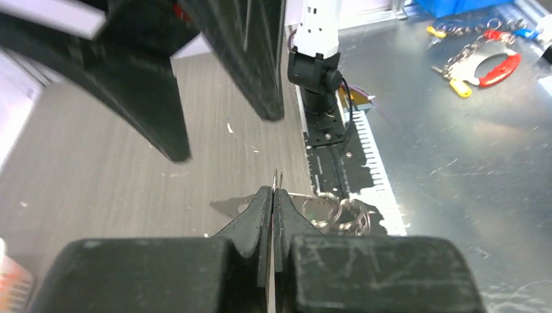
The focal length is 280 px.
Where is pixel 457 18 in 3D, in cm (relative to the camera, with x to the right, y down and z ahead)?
(43.7, -33.5, 66.8)

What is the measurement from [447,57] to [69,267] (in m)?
0.74

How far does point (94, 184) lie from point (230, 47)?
23.53 inches

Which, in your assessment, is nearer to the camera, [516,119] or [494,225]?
[494,225]

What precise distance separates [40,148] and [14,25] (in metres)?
0.70

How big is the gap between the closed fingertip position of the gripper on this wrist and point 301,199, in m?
0.35

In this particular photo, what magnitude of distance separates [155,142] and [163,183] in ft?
1.37

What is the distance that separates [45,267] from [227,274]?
2.090ft

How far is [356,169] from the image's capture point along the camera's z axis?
0.50m

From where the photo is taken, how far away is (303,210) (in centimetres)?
47.8

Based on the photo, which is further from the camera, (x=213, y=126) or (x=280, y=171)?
(x=213, y=126)

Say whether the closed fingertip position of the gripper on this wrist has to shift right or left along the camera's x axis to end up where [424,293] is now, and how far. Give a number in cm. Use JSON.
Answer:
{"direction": "right", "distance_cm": 1.9}

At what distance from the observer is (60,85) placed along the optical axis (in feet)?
2.63

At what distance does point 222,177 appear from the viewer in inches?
21.34

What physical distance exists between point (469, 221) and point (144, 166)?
0.60 metres

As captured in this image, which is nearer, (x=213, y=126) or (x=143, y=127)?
(x=143, y=127)

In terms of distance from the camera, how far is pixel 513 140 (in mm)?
482

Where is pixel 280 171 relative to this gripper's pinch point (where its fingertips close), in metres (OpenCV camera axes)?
(0.011, 0.007, 0.378)

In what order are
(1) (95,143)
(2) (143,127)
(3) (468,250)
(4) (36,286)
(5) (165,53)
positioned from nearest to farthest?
(2) (143,127)
(5) (165,53)
(3) (468,250)
(4) (36,286)
(1) (95,143)

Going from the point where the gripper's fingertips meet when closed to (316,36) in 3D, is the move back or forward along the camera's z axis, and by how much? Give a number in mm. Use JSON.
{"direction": "forward", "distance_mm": 283}

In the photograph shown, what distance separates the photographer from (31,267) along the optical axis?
1.649ft

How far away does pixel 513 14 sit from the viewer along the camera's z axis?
64.6 cm

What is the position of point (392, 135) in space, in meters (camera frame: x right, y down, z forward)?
(0.219, -0.042, 0.528)

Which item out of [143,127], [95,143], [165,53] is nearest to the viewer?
[143,127]

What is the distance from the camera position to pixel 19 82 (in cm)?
77.1

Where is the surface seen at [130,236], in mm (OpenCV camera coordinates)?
(-263, 141, 505)

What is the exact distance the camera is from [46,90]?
800mm
